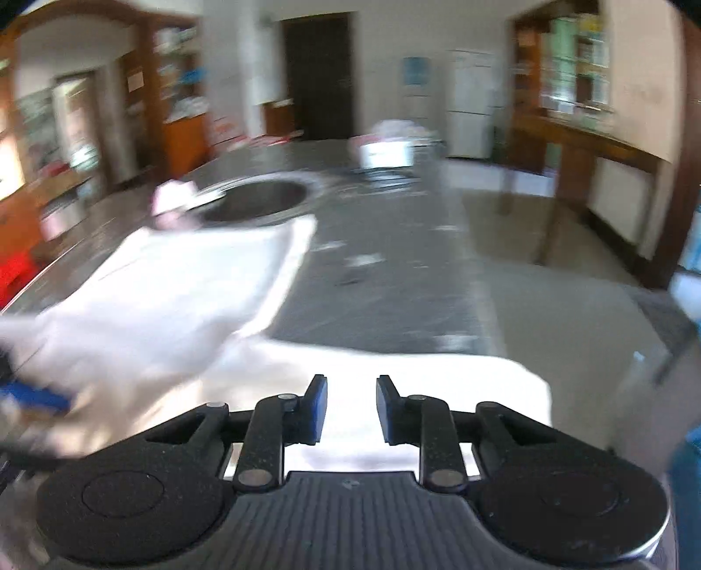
From the lens, the spot at <133, 226> is about 0.50 m away.
From the spot at <573, 223> to the spot at <133, 226> it is 2.71 m.
Comparing the spot at <426, 50> and the spot at <591, 168>, the more distant object is the spot at <426, 50>.
From the viewpoint of this photo, the spot at <282, 181> is 0.61 m away.
The distance between the lens and the spot at <511, 265> is 1.60 m.
The 3D distance between the spot at <511, 265> and the spot at <591, 168> comes to 1.33 m.
The estimated distance from the spot at <426, 50> to the spot at <323, 271> is 4.41 m.
The distance between the camera and the spot at <323, 271> comes out to 0.32 m.
